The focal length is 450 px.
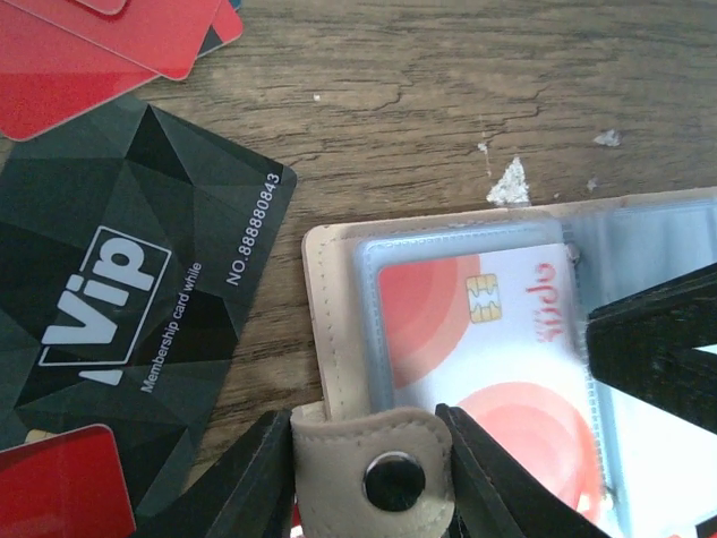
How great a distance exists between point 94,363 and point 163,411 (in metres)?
0.02

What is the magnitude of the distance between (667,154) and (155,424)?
0.568 ft

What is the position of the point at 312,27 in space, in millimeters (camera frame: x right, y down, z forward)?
(-11, -59, 108)

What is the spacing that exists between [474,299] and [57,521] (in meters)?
0.10

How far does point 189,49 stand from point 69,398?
0.254ft

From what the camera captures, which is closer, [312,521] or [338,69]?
[312,521]

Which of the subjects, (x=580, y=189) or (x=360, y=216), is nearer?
(x=360, y=216)

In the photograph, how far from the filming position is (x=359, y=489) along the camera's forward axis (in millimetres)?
76

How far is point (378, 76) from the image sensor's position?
4.47 inches

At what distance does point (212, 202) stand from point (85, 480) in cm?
6.2

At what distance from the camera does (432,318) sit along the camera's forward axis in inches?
4.10

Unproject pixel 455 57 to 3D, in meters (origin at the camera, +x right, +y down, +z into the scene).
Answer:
(0.027, -0.058, 0.121)

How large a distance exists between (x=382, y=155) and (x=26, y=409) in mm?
94

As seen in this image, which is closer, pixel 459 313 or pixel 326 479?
pixel 326 479

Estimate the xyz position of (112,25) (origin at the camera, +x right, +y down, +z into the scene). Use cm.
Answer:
(-5.1, -5.0, 9.2)

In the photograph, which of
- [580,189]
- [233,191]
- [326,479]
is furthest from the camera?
[580,189]

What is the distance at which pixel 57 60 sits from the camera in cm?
8.9

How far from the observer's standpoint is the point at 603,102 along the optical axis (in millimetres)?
139

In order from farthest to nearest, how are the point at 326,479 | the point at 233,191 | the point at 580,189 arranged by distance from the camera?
the point at 580,189
the point at 233,191
the point at 326,479

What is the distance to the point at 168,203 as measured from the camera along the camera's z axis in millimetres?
96

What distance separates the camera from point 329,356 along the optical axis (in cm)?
10.2

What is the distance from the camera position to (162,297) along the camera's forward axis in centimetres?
9.5

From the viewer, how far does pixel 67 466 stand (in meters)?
0.09
